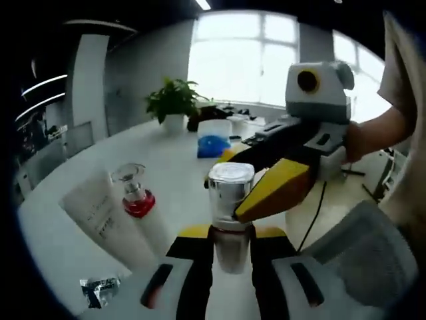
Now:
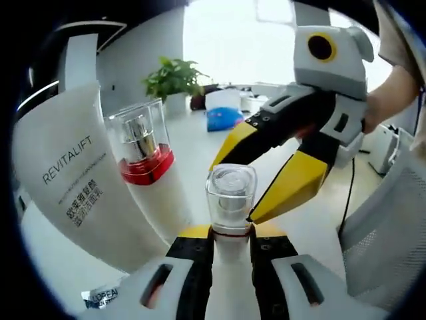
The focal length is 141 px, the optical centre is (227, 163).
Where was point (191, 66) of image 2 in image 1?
[191, 87]
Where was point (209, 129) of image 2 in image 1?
[199, 155]
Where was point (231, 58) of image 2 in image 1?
[234, 77]
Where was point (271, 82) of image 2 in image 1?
[270, 103]
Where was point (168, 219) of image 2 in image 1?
[151, 236]
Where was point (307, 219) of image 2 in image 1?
hidden
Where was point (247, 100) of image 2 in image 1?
[243, 123]
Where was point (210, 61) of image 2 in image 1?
[212, 78]
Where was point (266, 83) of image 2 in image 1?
[265, 103]
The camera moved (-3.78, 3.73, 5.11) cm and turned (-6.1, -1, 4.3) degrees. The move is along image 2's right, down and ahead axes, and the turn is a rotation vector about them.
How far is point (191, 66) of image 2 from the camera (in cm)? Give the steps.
Match in image 1: (191, 87)
Lens distortion: too large to triangulate
Depth ≈ 66.0 cm
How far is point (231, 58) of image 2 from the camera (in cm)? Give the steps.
Match in image 1: (234, 77)
Lens distortion: too large to triangulate
Depth ≈ 163.9 cm
